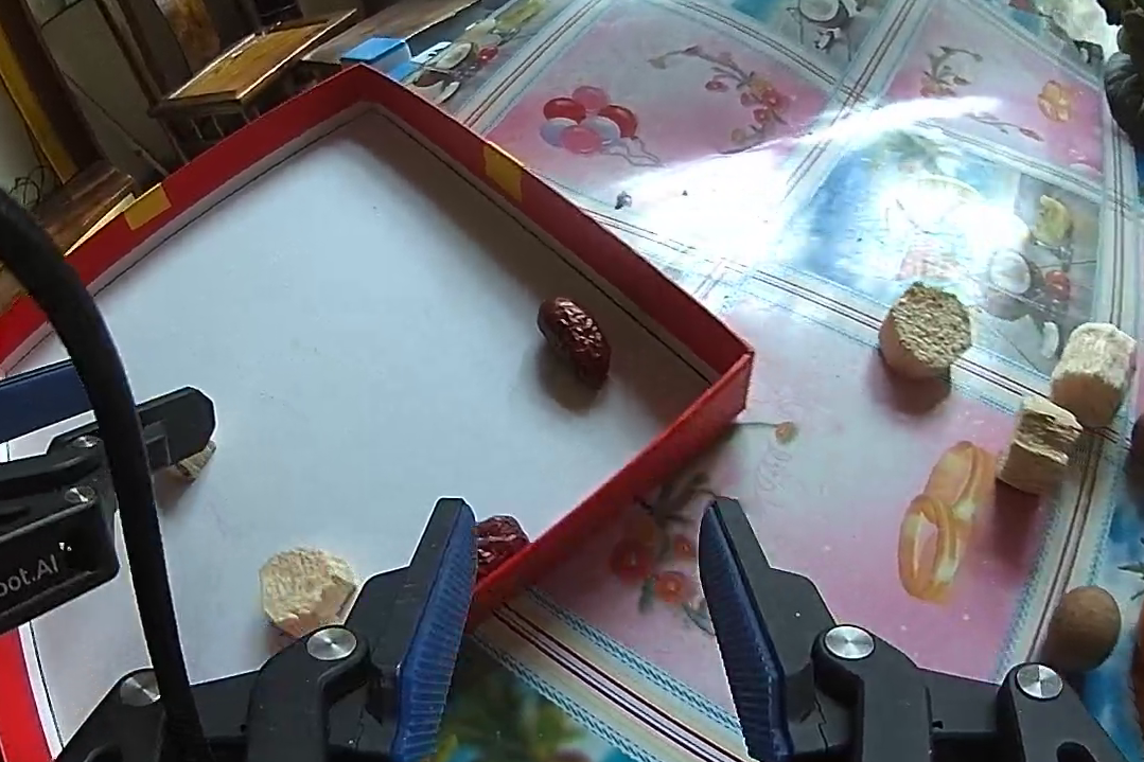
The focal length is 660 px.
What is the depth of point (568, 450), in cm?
19.0
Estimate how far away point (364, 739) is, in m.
0.064
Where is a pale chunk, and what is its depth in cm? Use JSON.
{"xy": [1093, 369], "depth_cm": 15.3}
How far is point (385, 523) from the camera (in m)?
0.181
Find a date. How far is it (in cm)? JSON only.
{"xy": [569, 325], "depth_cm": 19.9}
